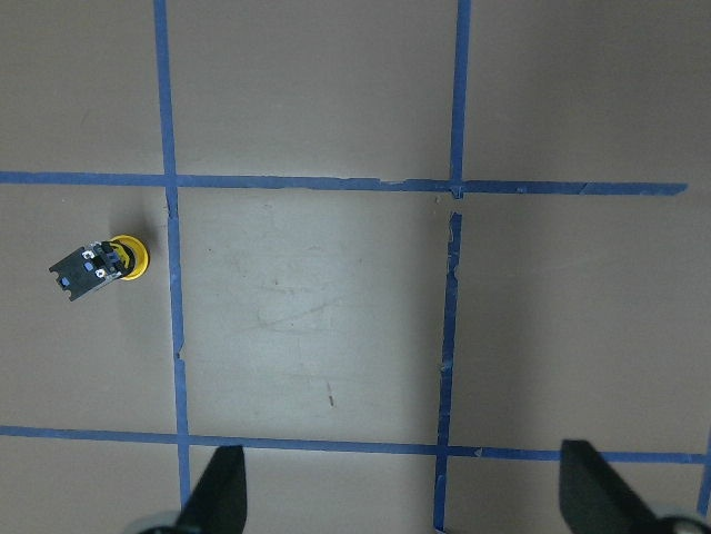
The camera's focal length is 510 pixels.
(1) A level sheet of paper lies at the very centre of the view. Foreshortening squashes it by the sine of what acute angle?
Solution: ~78°
